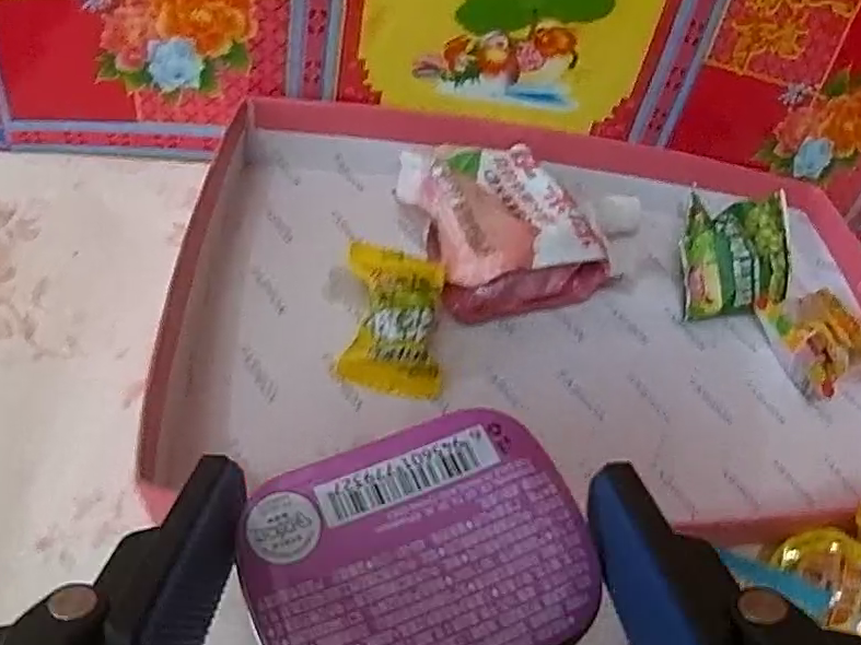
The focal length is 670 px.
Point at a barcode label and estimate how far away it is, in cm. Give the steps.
Pixel: (467, 450)
Edge pixels: (321, 508), (493, 443)
Size in the image = sqrt((493 - 321)^2 + (508 - 443)^2) = 184 px
True size ≈ 3.1 cm
Distance from the camera = focal length * true size / size in the image = 670 * 3.1 / 184 = 11.3 cm
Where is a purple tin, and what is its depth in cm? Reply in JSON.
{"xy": [412, 570], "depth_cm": 10.0}
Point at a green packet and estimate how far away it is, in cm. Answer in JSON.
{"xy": [734, 254], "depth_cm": 24.5}
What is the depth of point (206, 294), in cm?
21.6
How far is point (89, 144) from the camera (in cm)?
27.4
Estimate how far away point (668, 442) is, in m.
0.213
